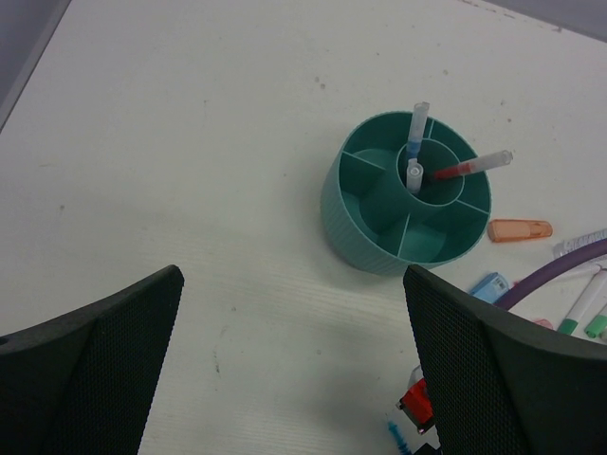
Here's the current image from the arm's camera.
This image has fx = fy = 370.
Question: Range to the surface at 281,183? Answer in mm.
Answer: 404 mm.

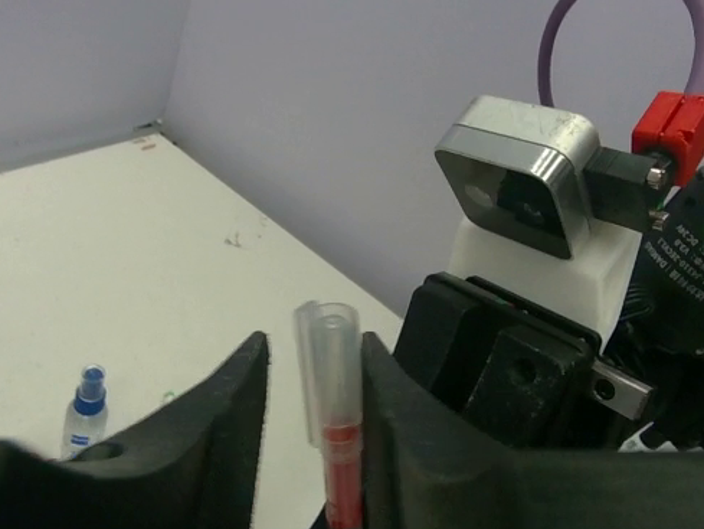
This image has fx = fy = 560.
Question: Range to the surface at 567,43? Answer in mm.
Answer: 634 mm.

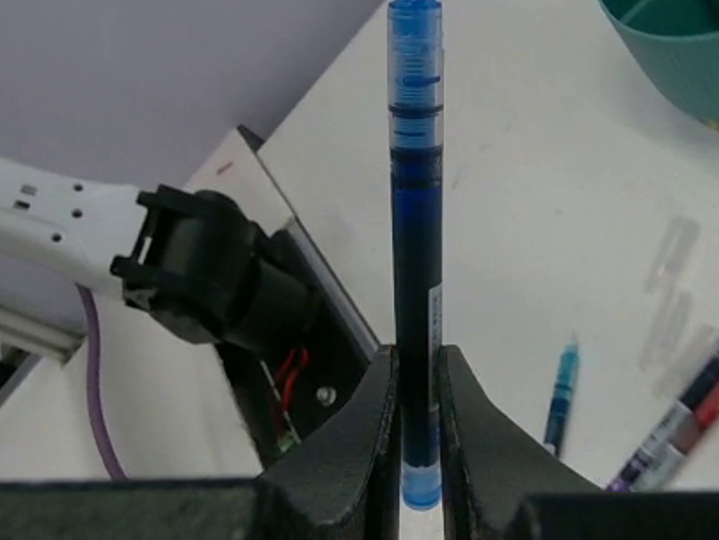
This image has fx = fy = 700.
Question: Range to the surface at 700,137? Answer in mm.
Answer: 381 mm.

